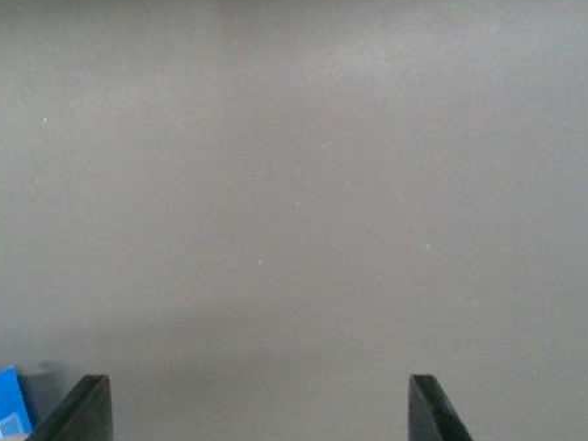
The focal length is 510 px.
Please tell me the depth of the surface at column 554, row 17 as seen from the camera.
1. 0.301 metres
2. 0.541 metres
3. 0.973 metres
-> 2
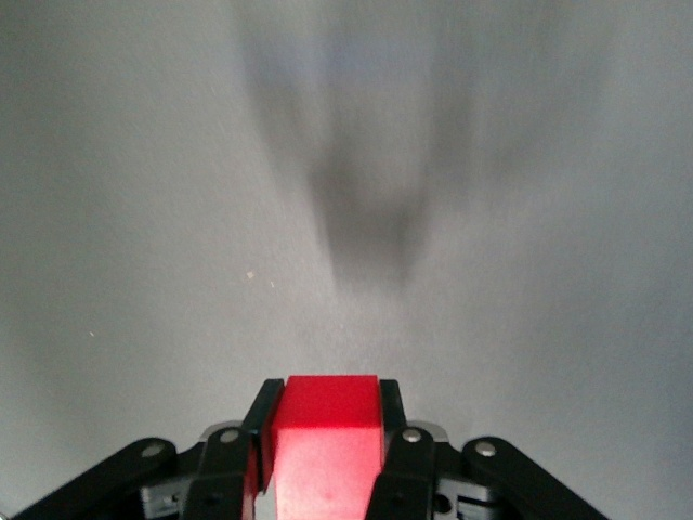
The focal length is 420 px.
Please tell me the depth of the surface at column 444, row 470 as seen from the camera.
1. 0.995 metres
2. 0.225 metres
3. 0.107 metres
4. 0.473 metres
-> 3
